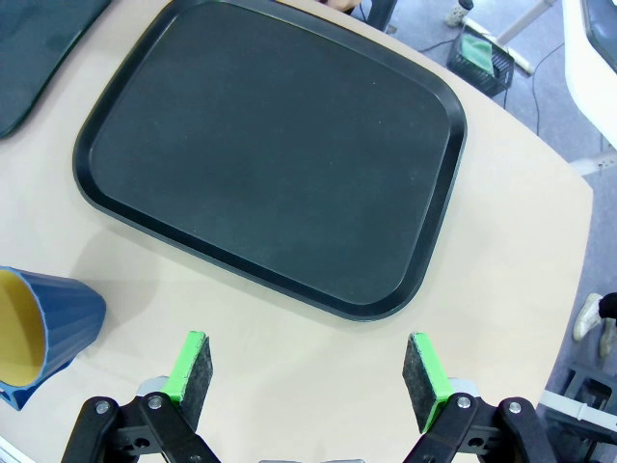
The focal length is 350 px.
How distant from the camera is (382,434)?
0.31 meters

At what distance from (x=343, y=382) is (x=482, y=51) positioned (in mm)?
1614

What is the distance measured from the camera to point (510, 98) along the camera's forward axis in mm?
1442

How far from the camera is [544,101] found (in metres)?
1.49

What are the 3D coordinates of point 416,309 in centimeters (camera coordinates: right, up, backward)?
(10.5, -6.8, -32.5)

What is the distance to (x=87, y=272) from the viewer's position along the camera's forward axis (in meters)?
0.27

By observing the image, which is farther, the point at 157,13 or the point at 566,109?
the point at 566,109

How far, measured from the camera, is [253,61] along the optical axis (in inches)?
12.27

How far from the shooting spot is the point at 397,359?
31.8 centimetres

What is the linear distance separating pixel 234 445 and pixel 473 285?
290mm

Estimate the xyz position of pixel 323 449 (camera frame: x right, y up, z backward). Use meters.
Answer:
(0.014, -0.207, -0.299)

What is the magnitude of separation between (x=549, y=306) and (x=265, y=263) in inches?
13.75

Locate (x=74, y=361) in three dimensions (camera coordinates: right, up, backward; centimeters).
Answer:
(-22.4, -11.6, -26.4)

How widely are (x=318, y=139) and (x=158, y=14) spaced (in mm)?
222

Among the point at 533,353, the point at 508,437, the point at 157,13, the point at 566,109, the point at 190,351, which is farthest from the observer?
the point at 566,109

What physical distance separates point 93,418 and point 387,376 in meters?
0.29

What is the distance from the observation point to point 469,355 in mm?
333

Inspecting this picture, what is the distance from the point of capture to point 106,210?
0.875ft

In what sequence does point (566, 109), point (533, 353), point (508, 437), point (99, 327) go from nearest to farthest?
point (508, 437), point (99, 327), point (533, 353), point (566, 109)

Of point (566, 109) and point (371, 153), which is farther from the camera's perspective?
point (566, 109)

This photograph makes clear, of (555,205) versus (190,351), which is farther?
(555,205)

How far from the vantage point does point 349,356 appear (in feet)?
1.02

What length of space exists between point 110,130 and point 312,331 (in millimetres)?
268
